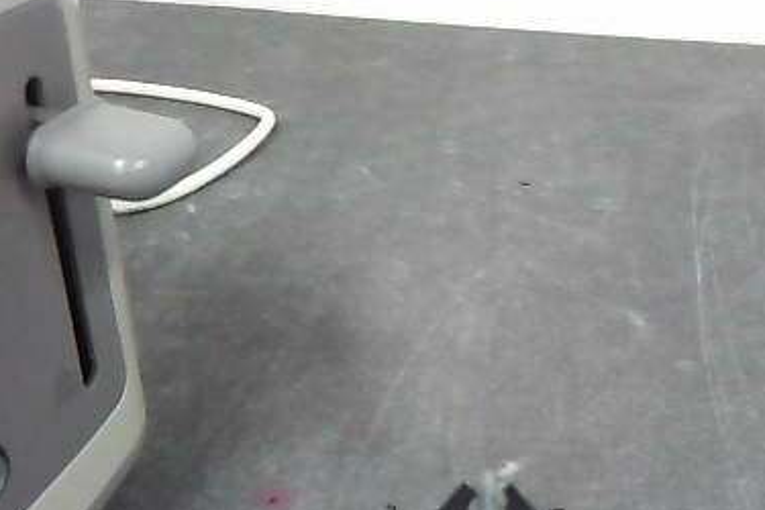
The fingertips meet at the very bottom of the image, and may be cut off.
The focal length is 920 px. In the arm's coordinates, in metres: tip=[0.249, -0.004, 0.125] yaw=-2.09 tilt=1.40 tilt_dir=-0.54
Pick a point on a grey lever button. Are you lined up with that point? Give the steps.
Grey lever button: at (111, 151)
Where the gripper would land if lowered vertically: below the image
Gap right in the image ≈ -0.081 m
Gap up in the image ≈ 0.079 m
Image right, in the arm's axes = (cos(yaw), sin(yaw)) = (cos(-2.09), sin(-2.09)) = (-0.496, -0.868)
Image up, in the arm's axes = (-sin(yaw), cos(yaw)) = (0.868, -0.496)
Move = gap right · image right + gap up · image up = -0.081 · (-0.496, -0.868) + 0.079 · (0.868, -0.496) = (0.109, 0.031) m
New position = tip + move = (0.249, -0.004) + (0.109, 0.031) = (0.358, 0.027) m
Length of the move = √(0.109² + 0.031²) = 0.113 m
Lined up (within 0.02 m)? 0.113 ≥ 0.02, so no
